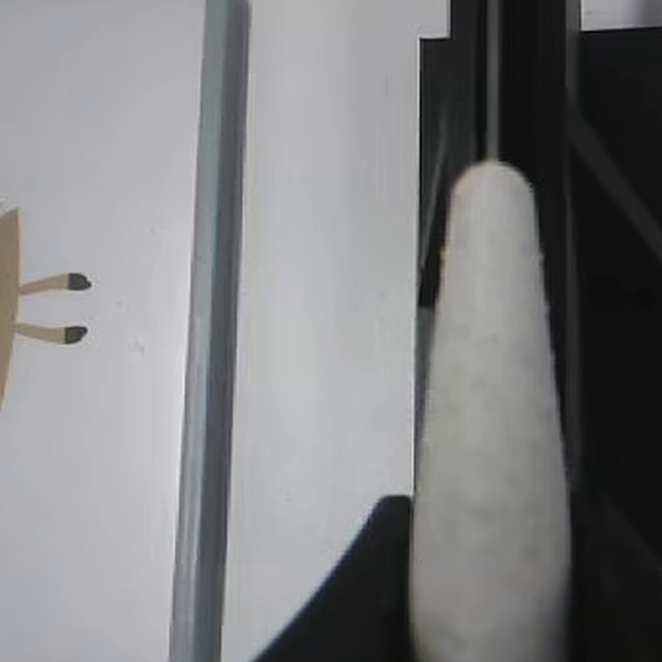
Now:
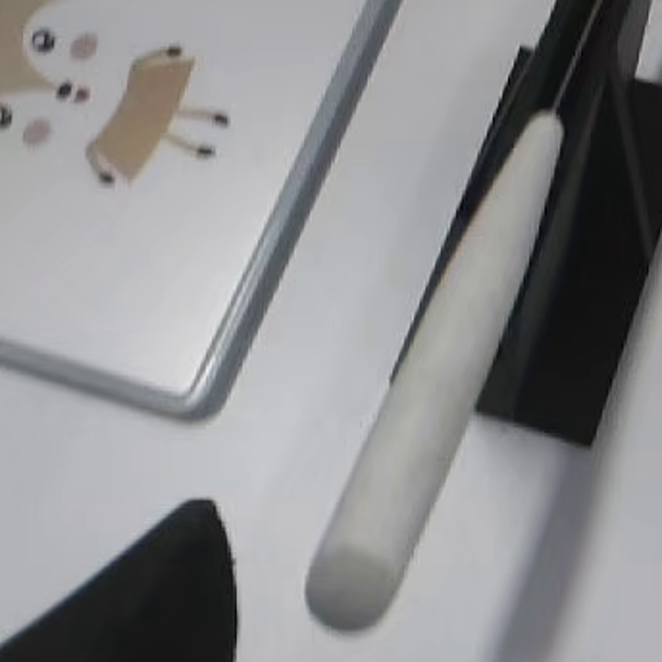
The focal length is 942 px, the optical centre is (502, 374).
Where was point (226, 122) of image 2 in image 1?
[85, 283]
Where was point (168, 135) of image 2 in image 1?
[20, 327]
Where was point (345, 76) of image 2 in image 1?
[215, 164]
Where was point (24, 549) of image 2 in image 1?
out of view
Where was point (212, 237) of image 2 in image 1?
[124, 447]
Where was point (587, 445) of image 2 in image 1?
out of view
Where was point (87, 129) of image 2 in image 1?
out of view
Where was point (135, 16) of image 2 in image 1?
out of view
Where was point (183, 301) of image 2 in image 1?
[118, 546]
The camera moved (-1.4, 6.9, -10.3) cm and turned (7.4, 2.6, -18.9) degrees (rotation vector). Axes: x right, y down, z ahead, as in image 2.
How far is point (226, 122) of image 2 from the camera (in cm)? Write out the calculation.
Match in image 1: (85, 283)
Lens distortion: small
Without the rotation = (85, 283) rotated by (-7.4, -2.6, 18.9) degrees = (72, 264)
Parallax in x = 72 − 226 = -154 px
Pixels from centre = 72 − 502 = -430 px
Depth = (focal length × move right − pixels from centre × move ahead) ÷ parallax = (942 × (-1.4) − (-430) × (-10.3)) ÷ (-154) = (-1318.8 − 4429) ÷ (-154) = -5747.8 ÷ (-154) = 37.3 cm
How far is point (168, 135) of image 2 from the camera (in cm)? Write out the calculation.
Match in image 1: (20, 327)
Lens distortion: small
Without the rotation = (20, 327) rotated by (-7.4, -2.6, 18.9) degrees = (-8, 284)
Parallax in x = -8 − 168 = -176 px
Pixels from centre = -8 − 502 = -510 px
Depth = (focal length × move right − pixels from centre × move ahead) ÷ parallax = (942 × (-1.4) − (-510) × (-10.3)) ÷ (-176) = (-1318.8 − 5253) ÷ (-176) = -6571.8 ÷ (-176) = 37.3 cm
